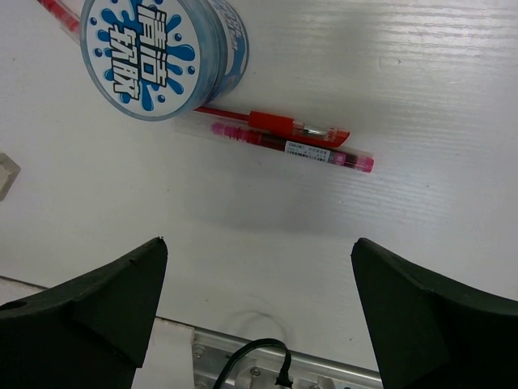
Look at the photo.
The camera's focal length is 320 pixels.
Q: If this photo were flipped top-to-bottom, on which side of centre would the beige eraser be: left or right?
A: Left.
Q: Which way should the camera turn, left or right, for the beige eraser to still be visible after whatever is at the centre of the current view has left the frame?
A: Left.
